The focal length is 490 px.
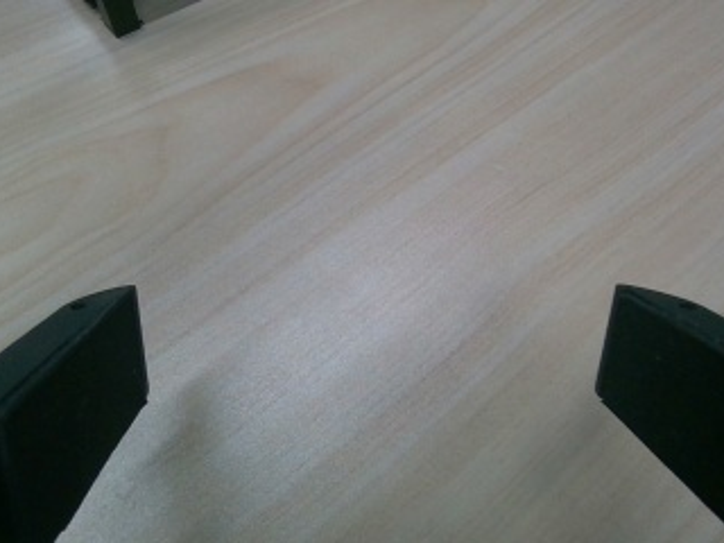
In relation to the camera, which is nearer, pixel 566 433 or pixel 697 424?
pixel 697 424

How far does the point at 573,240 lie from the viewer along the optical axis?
0.157 meters

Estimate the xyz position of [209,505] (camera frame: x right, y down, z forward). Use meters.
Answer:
(-0.035, 0.054, 0.110)

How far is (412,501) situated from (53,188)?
14.2 cm

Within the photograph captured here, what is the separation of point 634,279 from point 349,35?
13.4 centimetres

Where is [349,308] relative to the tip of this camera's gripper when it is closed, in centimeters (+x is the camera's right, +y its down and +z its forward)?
(-0.4, 0.3, 2.5)

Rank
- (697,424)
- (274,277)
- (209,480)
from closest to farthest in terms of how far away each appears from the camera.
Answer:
(697,424), (209,480), (274,277)

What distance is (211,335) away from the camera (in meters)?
0.131

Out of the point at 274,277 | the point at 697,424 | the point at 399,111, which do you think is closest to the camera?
the point at 697,424

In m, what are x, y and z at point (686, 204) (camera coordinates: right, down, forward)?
(0.104, -0.022, 0.167)

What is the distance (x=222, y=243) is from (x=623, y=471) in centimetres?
12.1

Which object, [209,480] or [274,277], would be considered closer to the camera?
[209,480]

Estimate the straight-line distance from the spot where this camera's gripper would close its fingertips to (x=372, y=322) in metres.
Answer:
0.025

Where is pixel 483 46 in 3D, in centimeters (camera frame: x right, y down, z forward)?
(4.7, -8.8, 19.6)

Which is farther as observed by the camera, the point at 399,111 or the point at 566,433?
the point at 399,111

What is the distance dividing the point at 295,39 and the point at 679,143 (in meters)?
0.144

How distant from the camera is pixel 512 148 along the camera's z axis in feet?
0.570

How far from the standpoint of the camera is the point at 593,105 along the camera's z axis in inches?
7.32

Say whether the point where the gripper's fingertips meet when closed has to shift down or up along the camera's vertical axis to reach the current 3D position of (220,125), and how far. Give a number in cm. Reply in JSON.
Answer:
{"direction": "up", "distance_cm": 5.9}

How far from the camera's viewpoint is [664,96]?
7.53 inches

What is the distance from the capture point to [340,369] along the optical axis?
0.429 feet

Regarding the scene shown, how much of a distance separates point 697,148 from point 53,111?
22.7 centimetres

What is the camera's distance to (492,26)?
201 millimetres

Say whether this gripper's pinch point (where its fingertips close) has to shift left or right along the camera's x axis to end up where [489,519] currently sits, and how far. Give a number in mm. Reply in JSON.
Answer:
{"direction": "right", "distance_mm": 29}

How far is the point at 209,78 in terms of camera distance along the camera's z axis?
17.8cm

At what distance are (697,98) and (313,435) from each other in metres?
0.186

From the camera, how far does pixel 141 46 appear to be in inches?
7.21
